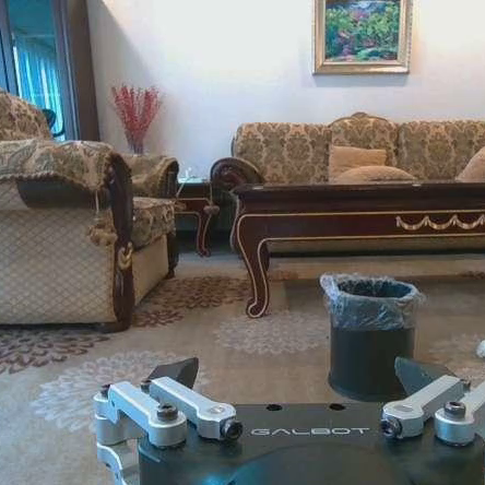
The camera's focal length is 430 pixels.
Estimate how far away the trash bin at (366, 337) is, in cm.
104.9
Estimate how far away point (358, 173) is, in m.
2.883
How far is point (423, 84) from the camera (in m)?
3.568
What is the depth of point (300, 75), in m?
3.540
